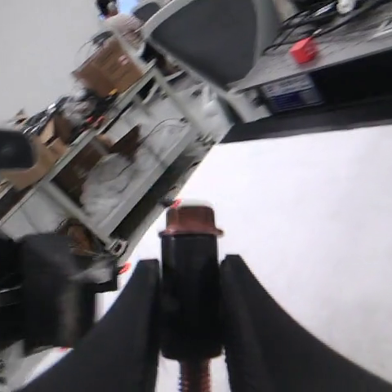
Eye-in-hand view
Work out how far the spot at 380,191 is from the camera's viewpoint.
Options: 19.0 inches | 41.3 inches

19.0 inches

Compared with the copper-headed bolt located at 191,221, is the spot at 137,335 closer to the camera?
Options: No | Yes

Yes

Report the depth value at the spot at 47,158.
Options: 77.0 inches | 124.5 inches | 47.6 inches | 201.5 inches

77.0 inches

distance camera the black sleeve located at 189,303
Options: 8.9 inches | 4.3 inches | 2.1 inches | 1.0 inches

4.3 inches

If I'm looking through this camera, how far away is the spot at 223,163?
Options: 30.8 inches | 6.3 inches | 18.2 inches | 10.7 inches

30.8 inches

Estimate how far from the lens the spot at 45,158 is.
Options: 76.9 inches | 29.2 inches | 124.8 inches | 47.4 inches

76.9 inches

